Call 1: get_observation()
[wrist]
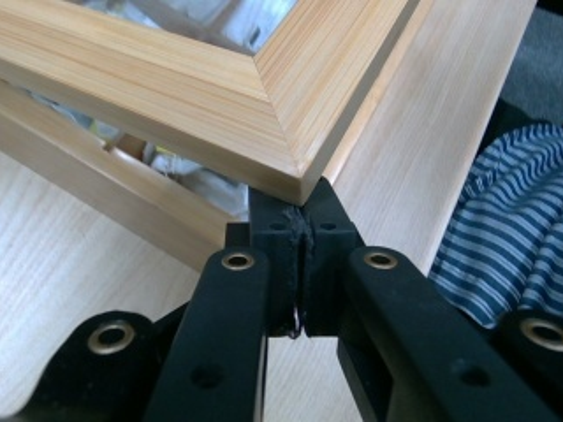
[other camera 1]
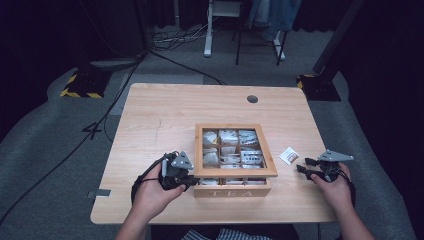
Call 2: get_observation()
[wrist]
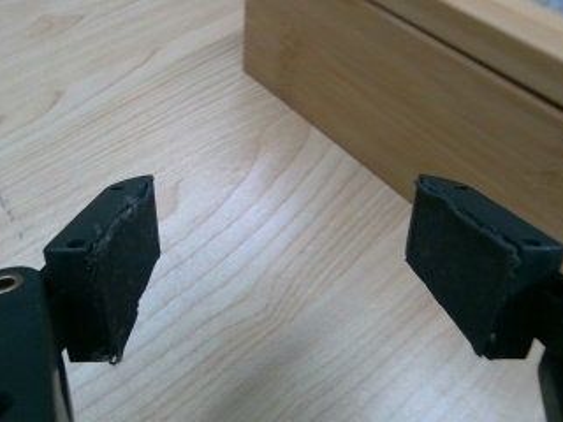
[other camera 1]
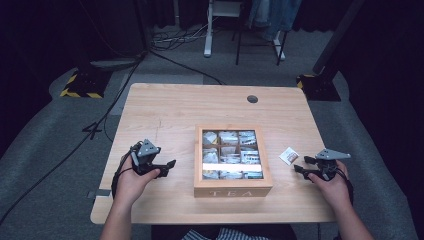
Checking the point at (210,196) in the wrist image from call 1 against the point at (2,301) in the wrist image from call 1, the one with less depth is the point at (210,196) in the wrist image from call 1.
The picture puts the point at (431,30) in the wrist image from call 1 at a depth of 11.7 in.
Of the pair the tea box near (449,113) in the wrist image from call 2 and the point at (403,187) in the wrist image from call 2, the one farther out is the point at (403,187) in the wrist image from call 2.
